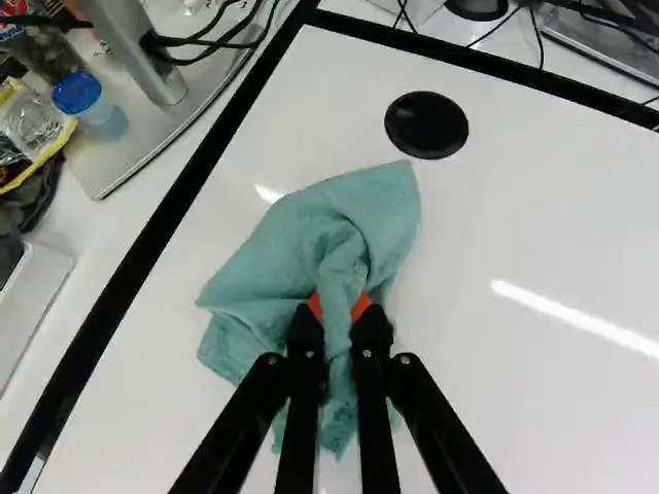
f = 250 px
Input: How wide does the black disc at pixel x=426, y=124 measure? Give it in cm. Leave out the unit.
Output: 8.9
